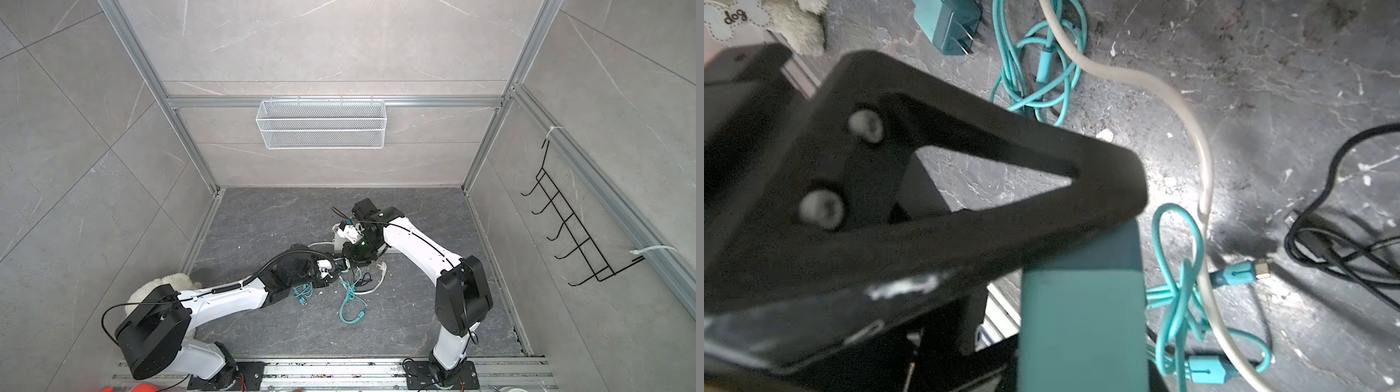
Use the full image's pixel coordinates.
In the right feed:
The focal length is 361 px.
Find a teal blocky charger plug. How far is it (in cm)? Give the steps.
Pixel: (1083, 348)
Endpoints: (1017, 351), (1146, 347)
Span in pixels = √((1146 - 1017)² + (351 - 347)²) = 129 px
True span ≈ 2.7 cm
Depth = focal length · true span / span in pixels = 361 · 2.7 / 129 = 7.6 cm
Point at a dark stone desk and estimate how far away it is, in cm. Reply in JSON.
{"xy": [1374, 12], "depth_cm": 15.3}
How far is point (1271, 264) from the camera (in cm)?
20.2
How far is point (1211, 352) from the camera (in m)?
0.236
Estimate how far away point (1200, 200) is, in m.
0.213
